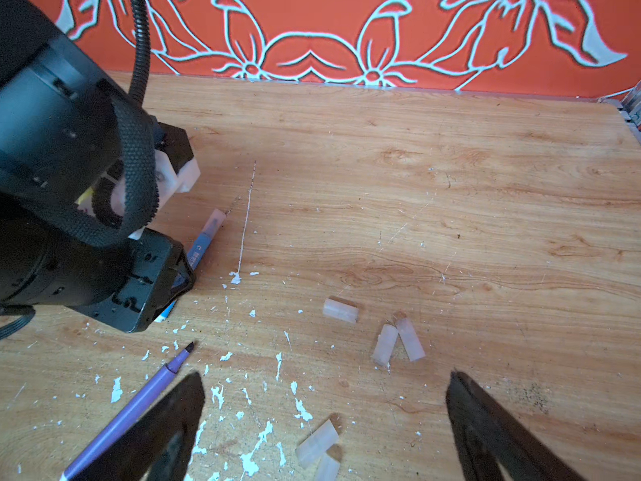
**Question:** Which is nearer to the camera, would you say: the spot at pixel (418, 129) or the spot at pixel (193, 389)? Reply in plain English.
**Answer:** Between the spot at pixel (418, 129) and the spot at pixel (193, 389), the one that comes first in depth is the spot at pixel (193, 389).

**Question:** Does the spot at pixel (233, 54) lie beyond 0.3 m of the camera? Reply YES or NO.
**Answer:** YES

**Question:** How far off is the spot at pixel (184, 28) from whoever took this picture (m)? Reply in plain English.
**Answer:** From the viewpoint of this photo, the spot at pixel (184, 28) is 0.474 m away.

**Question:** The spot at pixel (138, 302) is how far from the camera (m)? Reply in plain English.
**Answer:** The z-distance from the camera to the spot at pixel (138, 302) is 0.197 m.

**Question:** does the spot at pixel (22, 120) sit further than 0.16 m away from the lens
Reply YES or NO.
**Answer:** NO

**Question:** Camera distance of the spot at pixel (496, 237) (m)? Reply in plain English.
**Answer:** The camera depth at the spot at pixel (496, 237) is 0.322 m.

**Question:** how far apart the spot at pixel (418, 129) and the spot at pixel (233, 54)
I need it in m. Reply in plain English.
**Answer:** Measured in 3D, the distance from the spot at pixel (418, 129) to the spot at pixel (233, 54) is 0.366 m.

